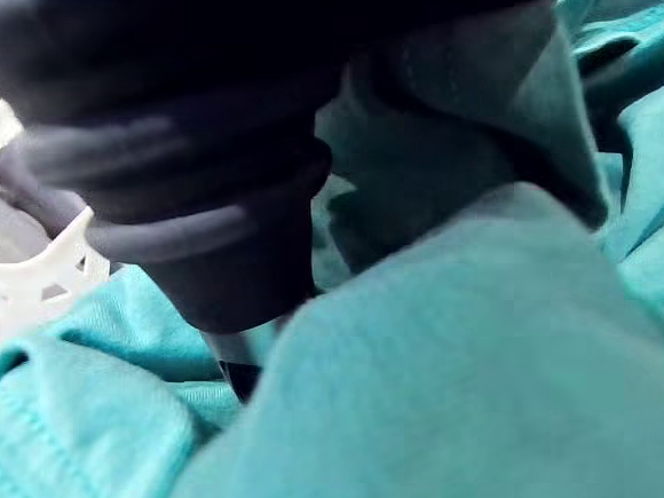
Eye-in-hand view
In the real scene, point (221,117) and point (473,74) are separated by 2.0 in, point to point.
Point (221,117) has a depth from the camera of 2.8 in.
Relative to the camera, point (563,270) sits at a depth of 2.6 in.
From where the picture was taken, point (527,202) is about 3.1 in away.
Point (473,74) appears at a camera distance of 2.7 in.
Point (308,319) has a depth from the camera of 2.4 in.
